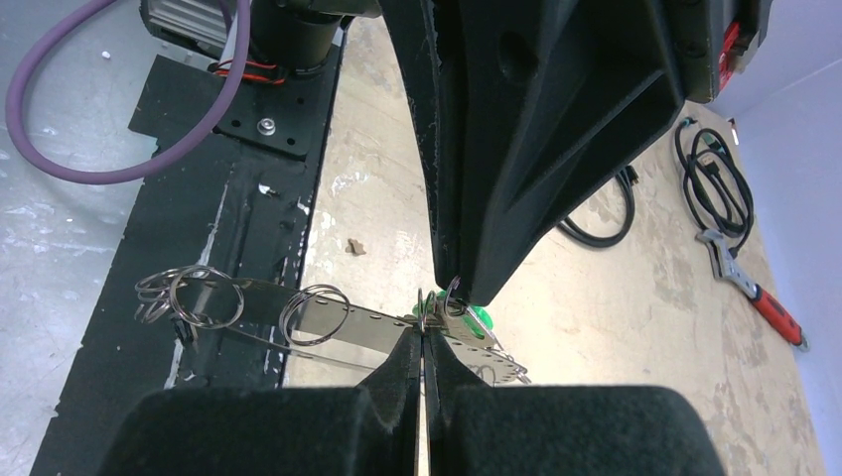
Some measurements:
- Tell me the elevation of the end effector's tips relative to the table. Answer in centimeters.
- 17.1 centimetres
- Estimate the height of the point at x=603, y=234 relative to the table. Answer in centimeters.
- 0.0 centimetres
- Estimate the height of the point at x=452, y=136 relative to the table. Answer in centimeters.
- 22.9 centimetres
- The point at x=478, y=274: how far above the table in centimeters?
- 20.7 centimetres
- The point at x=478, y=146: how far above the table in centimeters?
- 23.6 centimetres
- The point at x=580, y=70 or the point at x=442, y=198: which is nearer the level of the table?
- the point at x=442, y=198
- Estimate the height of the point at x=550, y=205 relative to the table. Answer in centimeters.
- 21.9 centimetres
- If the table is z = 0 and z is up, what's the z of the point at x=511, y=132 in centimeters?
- 24.6 centimetres
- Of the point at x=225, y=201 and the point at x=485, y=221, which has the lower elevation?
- the point at x=225, y=201
